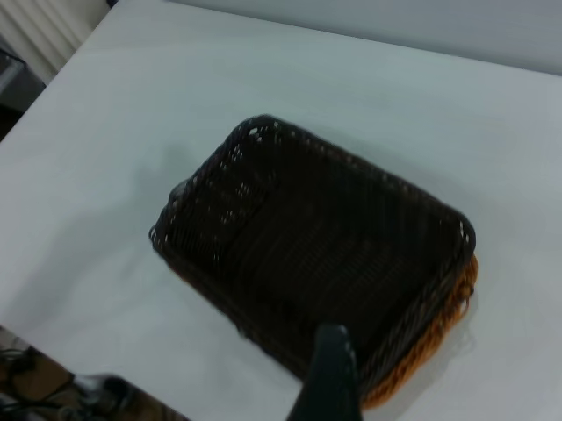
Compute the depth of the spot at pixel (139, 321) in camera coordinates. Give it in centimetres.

67.3cm

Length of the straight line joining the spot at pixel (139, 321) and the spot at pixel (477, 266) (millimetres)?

405mm

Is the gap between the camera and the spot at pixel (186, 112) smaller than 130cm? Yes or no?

Yes

